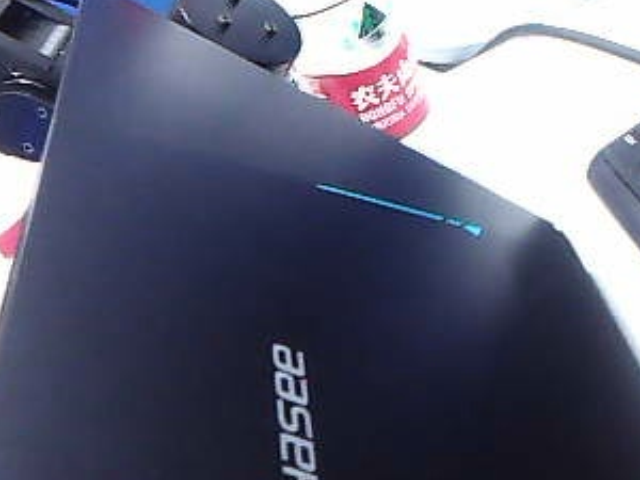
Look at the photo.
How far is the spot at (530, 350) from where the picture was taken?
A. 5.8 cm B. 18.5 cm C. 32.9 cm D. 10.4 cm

C

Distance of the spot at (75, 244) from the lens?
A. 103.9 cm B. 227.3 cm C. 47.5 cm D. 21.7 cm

D

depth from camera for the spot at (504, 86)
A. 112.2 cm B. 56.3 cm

B

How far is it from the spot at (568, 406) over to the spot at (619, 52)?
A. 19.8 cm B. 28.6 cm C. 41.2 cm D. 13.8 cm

B

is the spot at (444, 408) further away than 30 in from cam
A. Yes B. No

B

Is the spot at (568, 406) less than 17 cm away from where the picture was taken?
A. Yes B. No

B

